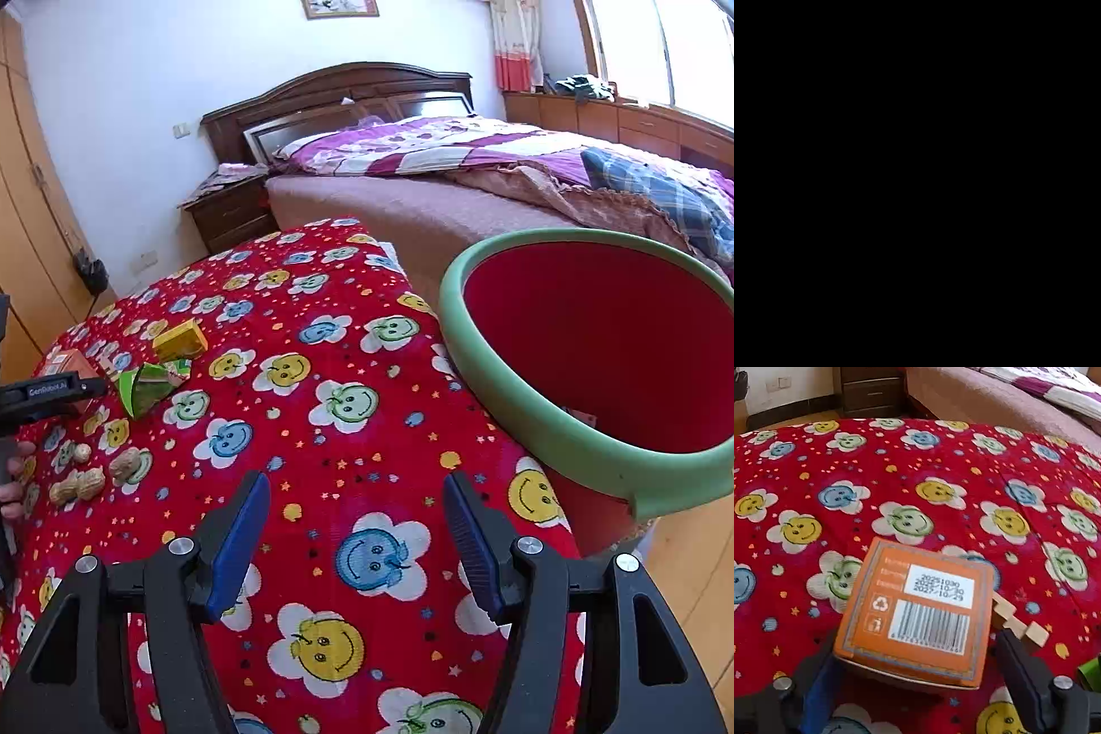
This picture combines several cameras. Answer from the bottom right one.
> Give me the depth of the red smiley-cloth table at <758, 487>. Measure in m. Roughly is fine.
0.19 metres
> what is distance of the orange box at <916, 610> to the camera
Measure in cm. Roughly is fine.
9 centimetres
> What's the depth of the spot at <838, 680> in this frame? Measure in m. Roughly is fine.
0.09 metres
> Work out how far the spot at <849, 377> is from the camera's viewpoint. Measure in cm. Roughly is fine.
126 centimetres
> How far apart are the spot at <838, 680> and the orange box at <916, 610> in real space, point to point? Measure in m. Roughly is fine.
0.04 metres
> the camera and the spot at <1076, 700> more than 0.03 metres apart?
Yes
